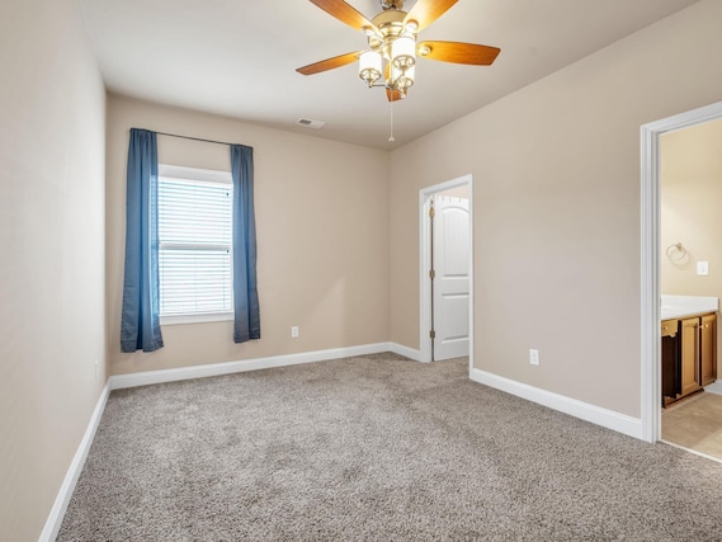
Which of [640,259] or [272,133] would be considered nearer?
[640,259]

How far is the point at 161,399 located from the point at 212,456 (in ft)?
4.29

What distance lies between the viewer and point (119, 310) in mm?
3637

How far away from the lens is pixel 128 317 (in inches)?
142

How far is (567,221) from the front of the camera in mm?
2996

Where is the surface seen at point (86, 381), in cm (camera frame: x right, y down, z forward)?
(-181, 73, 251)

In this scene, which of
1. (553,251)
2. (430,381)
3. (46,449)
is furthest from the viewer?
(430,381)

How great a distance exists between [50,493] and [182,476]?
63 centimetres

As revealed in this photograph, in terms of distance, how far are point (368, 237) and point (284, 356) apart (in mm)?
1864

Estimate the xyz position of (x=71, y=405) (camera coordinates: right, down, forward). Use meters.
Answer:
(-1.58, 0.73, 2.07)

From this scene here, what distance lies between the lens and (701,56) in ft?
7.34

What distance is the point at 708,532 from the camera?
5.41 ft

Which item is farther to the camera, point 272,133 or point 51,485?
point 272,133

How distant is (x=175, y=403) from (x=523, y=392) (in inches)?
120

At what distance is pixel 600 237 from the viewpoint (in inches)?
109

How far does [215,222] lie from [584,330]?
3.65 metres

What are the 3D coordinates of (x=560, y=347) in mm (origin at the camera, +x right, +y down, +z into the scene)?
(1621, 619, 3062)

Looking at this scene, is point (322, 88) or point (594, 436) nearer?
point (594, 436)

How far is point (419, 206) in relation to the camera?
4658 millimetres

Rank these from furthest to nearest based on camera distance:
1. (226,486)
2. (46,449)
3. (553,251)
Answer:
(553,251)
(226,486)
(46,449)

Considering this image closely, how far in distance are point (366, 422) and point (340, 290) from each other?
2.23 meters

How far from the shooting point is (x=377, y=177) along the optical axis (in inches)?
203

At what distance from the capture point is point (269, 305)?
4.42 meters
